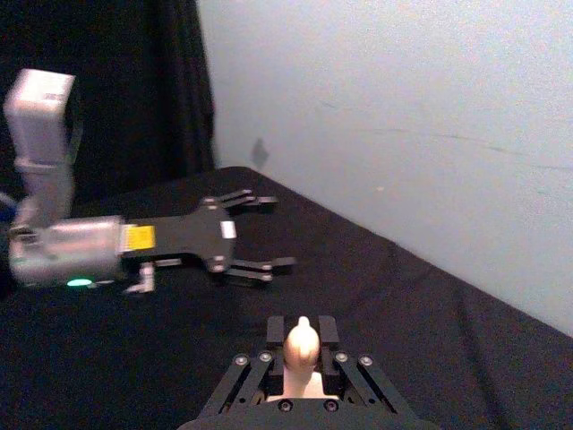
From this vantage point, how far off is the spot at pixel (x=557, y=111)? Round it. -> approx. 33 cm
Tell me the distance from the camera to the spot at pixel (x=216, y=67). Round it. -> approx. 82 cm
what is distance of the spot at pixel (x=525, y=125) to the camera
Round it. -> approx. 36 cm
